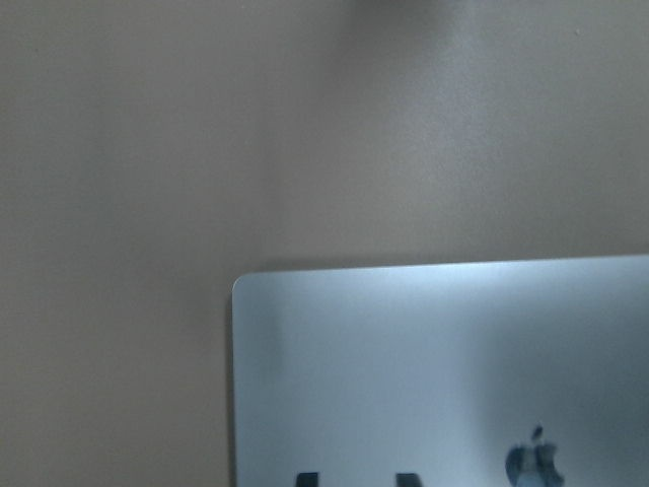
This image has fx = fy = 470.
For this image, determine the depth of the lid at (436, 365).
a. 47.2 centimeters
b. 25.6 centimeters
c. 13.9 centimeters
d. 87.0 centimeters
b.
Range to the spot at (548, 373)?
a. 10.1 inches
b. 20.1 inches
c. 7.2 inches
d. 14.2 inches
a.
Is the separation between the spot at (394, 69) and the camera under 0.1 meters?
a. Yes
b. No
b.
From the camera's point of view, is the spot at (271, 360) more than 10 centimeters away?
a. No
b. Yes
b.
